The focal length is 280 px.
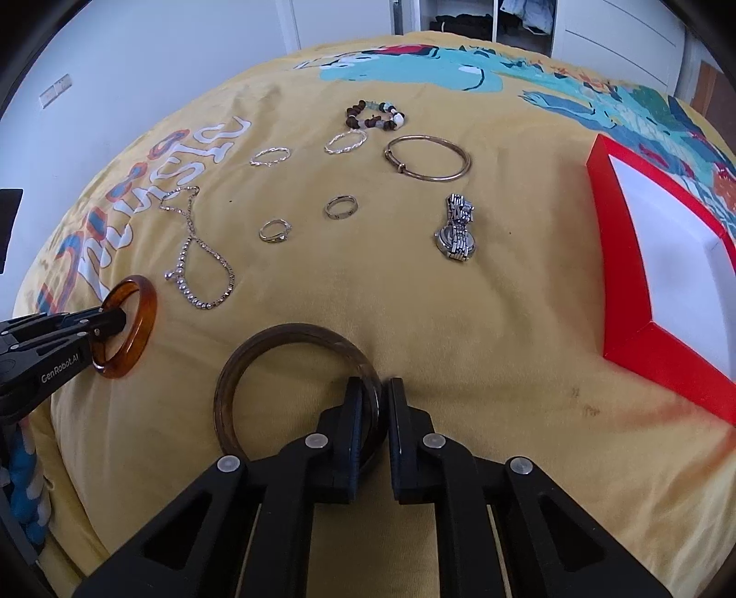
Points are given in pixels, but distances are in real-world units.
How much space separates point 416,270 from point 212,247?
131 millimetres

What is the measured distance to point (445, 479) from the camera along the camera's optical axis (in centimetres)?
6.3

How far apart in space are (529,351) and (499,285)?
3.8 cm

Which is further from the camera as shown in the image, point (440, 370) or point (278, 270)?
point (278, 270)

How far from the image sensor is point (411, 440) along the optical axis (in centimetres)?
8.0

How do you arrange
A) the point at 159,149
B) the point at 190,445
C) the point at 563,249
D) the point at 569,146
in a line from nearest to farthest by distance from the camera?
1. the point at 190,445
2. the point at 563,249
3. the point at 569,146
4. the point at 159,149

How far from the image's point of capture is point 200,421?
0.352ft

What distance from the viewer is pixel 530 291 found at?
130mm

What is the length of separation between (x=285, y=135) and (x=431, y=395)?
0.278 meters

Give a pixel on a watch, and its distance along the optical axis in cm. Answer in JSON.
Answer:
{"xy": [456, 228], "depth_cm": 15.5}

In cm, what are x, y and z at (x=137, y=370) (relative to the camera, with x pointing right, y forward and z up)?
(-13.6, 11.9, -3.3)

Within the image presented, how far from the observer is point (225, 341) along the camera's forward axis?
0.127 m

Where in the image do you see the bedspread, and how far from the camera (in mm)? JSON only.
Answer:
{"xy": [506, 322], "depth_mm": 124}

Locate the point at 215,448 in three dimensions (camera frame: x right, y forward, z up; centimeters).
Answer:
(-7.1, 10.1, -6.0)

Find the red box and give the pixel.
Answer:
(621,285)

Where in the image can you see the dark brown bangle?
(297, 391)

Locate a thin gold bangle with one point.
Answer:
(428, 159)

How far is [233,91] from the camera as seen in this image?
1.284ft

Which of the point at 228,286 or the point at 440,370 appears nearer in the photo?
the point at 440,370

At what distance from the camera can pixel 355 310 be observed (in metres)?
0.133

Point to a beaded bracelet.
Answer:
[375,115]

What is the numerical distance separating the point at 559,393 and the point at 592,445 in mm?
32

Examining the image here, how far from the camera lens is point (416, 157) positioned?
0.198 metres
